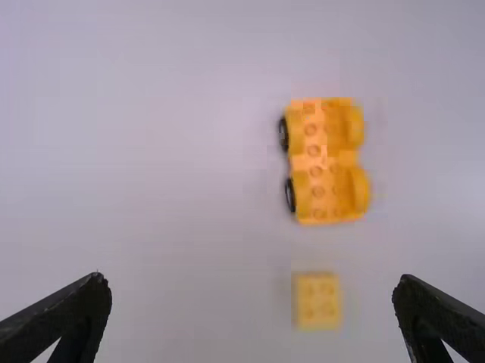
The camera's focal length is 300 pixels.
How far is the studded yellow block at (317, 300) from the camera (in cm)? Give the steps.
Physical size ≈ 3.6 cm
Edge pixels: (293, 300), (341, 300)
Size in the image = 341 - 293 = 48 px
Distance = focal length × physical size / size in the image = 300 × 3.6 / 48 = 22.5 cm
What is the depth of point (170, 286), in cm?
24.1
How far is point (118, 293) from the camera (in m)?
0.241
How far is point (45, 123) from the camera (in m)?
0.239
